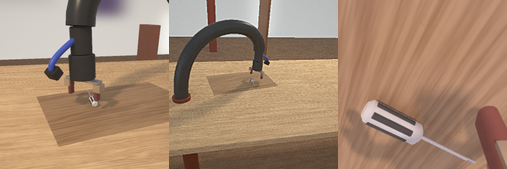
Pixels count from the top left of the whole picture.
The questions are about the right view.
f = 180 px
**Question:** Which one's further back, point <420, 44> or point <414, 152>?
**Answer:** Point <414, 152> is further away.

**Question:** Distance from camera to point <361, 167> minus distance to the screwdriver near <399, 125>: what is it? Use millimetres. A rough figure will do.
**Answer:** 66 millimeters.

**Question:** Check which of point <436, 9> and point <407, 156> is farther from the camera.
**Answer:** Point <407, 156>, I'd say.

